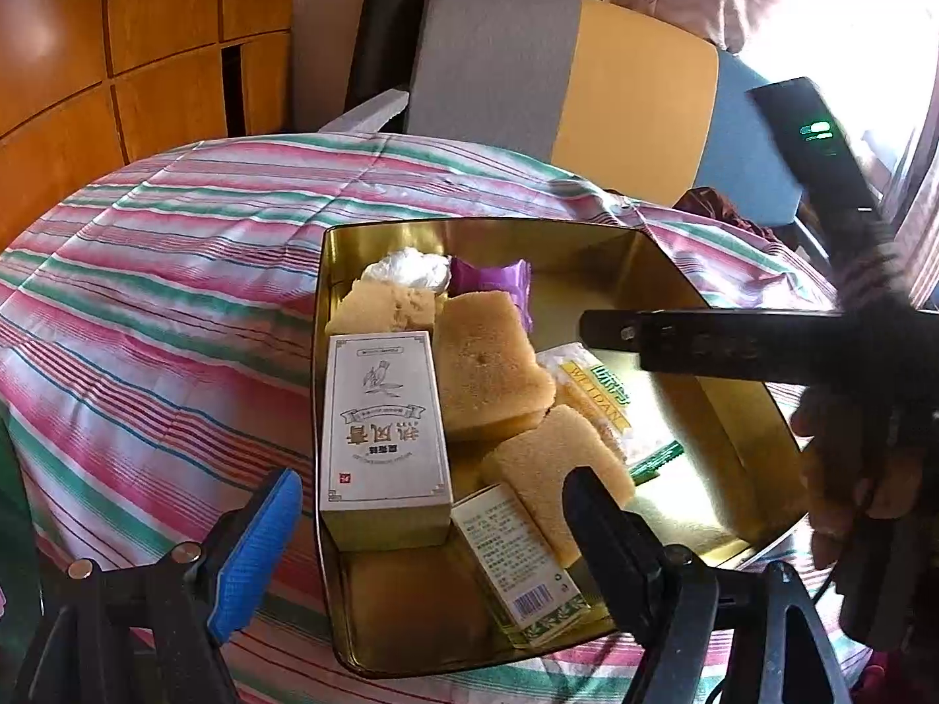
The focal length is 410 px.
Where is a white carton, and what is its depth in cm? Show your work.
Position in the image: (383, 456)
Opposite edges: (321, 444), (443, 438)
Size in pixels = √((443 - 321)² + (444 - 438)²) = 122 px
Physical size ≈ 5.0 cm
Distance = focal length × physical size / size in pixels = 410 × 5.0 / 122 = 16.8 cm
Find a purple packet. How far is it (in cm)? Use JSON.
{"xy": [515, 277], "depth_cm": 28.2}
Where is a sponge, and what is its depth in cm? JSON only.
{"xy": [533, 462], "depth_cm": 17.5}
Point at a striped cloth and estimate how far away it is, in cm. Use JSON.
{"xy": [137, 340], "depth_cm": 25.5}
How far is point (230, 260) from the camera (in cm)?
32.6
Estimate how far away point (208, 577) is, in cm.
6.4
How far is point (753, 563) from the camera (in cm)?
17.1
